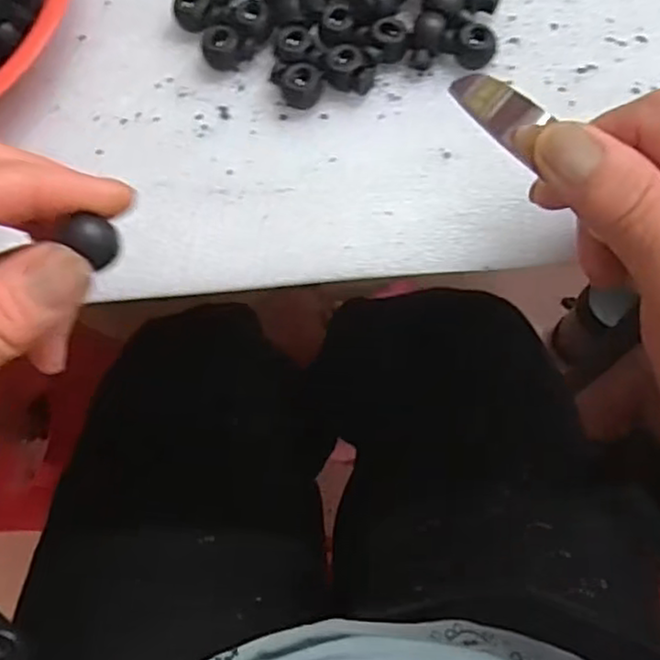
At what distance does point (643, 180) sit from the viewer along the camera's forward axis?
19.8 cm

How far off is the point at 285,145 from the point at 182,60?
63 millimetres

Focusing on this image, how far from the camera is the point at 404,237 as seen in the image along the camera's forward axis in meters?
0.269

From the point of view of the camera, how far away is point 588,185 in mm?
203

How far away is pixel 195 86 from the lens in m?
0.295

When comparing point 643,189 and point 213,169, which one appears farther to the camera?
point 213,169

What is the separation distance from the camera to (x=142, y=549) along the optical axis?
0.449 meters

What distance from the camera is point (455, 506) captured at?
0.440 meters

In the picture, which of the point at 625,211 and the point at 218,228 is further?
the point at 218,228

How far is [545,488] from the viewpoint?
1.357 feet

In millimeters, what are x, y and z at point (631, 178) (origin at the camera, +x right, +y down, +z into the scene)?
(87, -44, 199)

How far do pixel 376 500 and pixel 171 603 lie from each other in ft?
0.485

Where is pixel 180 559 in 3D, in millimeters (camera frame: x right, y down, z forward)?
(-99, 151, 453)

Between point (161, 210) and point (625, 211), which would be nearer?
point (625, 211)

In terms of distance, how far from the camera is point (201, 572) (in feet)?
1.485

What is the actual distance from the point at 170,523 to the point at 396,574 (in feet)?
0.500

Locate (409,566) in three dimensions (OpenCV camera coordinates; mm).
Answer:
(50, 149, 436)

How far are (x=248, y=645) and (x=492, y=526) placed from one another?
0.164m

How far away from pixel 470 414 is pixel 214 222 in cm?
25.2

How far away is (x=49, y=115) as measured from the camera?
28.9cm

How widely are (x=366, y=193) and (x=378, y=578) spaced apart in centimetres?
27.0
